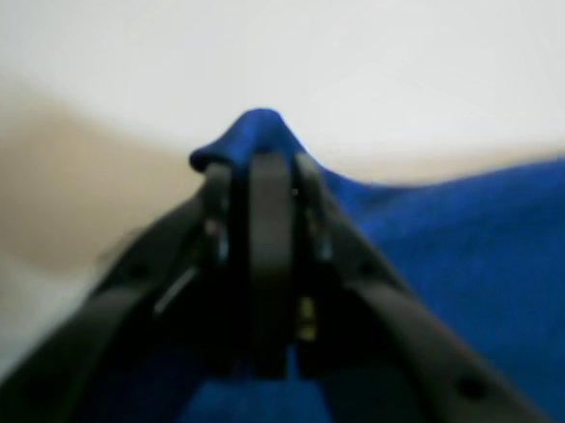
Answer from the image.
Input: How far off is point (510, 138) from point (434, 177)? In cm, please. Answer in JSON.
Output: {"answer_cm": 3.7}
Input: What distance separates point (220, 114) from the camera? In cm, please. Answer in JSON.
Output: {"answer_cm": 21.8}
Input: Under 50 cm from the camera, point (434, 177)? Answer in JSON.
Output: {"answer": true}
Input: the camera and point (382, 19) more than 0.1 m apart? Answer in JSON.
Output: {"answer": true}
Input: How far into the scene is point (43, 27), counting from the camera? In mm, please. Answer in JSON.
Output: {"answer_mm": 220}
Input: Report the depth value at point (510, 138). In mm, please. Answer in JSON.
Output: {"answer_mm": 224}
